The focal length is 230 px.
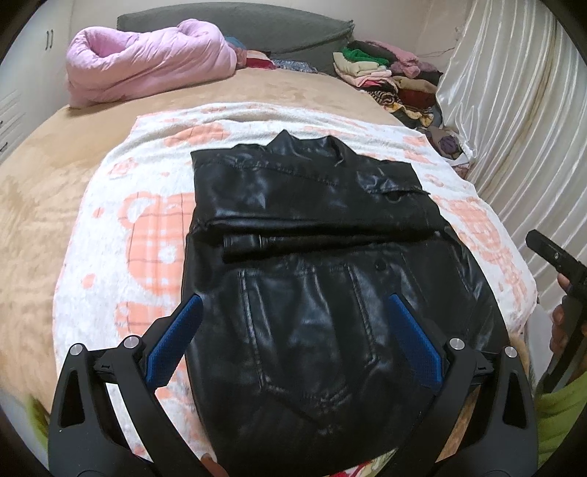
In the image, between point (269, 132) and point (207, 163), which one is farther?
point (269, 132)

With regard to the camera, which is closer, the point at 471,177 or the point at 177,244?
the point at 177,244

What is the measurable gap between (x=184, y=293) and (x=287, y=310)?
0.10 m

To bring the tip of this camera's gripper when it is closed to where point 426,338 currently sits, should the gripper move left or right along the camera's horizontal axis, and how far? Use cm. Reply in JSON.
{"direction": "right", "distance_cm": 5.2}

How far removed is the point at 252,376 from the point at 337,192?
286 millimetres

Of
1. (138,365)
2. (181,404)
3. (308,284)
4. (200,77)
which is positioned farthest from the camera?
(200,77)

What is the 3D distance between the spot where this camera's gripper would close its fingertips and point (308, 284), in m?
0.12

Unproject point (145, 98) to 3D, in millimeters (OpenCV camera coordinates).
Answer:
(-598, -549, 645)

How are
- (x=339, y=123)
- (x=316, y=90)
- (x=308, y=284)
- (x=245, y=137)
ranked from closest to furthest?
(x=308, y=284) → (x=245, y=137) → (x=339, y=123) → (x=316, y=90)

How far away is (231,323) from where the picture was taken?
0.20 m

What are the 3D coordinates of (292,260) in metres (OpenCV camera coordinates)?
(-0.002, 0.031, 0.265)

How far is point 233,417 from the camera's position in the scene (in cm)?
14.4

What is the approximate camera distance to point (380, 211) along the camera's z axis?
33.8cm

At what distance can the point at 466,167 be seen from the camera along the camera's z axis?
1318mm

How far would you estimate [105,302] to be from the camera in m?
0.17

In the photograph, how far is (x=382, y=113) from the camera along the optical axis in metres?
0.98

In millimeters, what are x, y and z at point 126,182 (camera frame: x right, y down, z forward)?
(-288, -88, 305)

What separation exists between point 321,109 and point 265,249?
2.385 feet

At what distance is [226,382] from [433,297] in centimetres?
28.1

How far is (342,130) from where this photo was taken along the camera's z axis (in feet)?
2.06

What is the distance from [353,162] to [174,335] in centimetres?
44.2

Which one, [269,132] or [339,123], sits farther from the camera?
[339,123]

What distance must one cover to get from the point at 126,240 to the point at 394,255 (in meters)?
0.37

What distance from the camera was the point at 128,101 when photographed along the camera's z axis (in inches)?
24.54

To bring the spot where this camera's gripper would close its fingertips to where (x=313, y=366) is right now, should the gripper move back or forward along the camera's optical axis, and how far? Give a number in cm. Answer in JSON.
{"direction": "forward", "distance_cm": 5.8}

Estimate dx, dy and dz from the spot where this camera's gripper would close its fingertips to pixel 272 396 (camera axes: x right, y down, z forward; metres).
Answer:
(-0.018, 0.109, 0.032)

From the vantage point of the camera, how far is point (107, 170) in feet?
1.04
